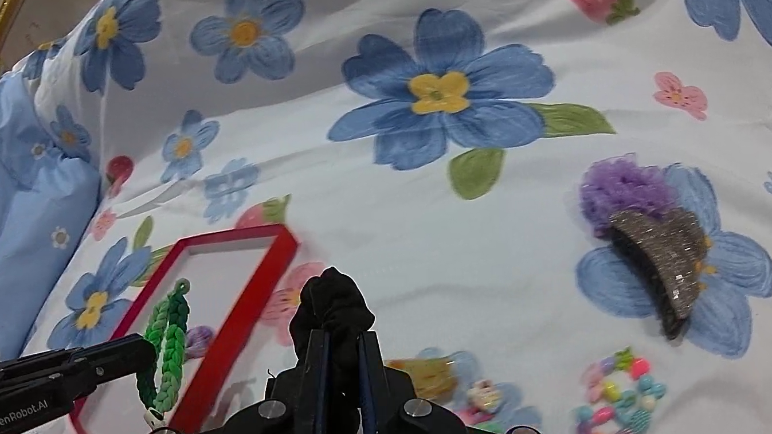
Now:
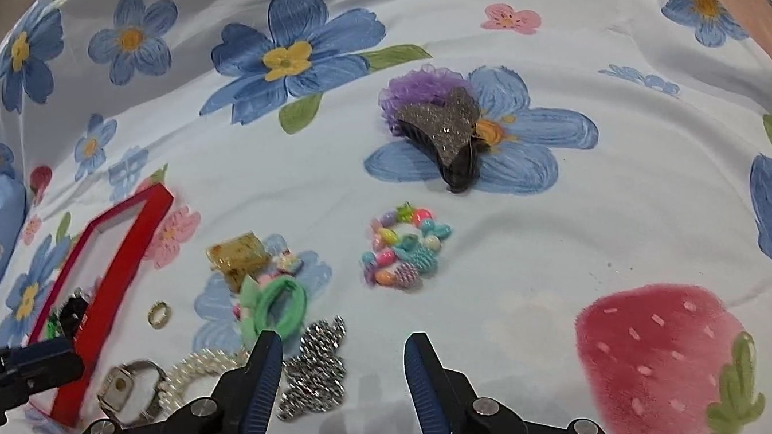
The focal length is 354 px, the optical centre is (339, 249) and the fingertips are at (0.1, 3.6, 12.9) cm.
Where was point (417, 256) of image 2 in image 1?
[636, 418]
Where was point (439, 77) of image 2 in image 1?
[648, 175]
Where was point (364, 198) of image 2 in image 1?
[578, 328]
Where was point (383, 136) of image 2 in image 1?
[583, 235]
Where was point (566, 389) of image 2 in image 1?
out of view
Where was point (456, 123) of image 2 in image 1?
[684, 258]
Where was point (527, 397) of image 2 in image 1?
out of view
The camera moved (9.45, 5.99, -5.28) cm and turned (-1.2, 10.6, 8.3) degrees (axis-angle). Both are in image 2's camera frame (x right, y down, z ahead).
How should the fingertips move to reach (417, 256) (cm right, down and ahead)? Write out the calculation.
In image 1: (636, 418)
Lens distortion: too large to triangulate
Depth by eye: about 20.0 cm
Right of the camera = (x - centre x) * depth / focal length = (417 - 339) * 20.0 / 354 = 4.4 cm
Down from the camera = (y - centre y) * depth / focal length = (256 - 249) * 20.0 / 354 = 0.4 cm
Offset = (right, down, depth) - fingertips = (4.4, 0.4, 20.0) - (0.1, 3.6, 12.9) = (4.3, -3.2, 7.1) cm
Between the fingers? no
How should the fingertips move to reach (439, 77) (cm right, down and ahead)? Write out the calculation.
In image 1: (648, 175)
Lens distortion: too large to triangulate
Depth by eye: about 26.4 cm
Right of the camera: about 8.4 cm
Down from the camera: about -14.5 cm
Offset = (right, down, depth) - fingertips = (8.4, -14.5, 26.4) - (0.1, 3.6, 12.9) = (8.3, -18.1, 13.5) cm
Between the fingers? no
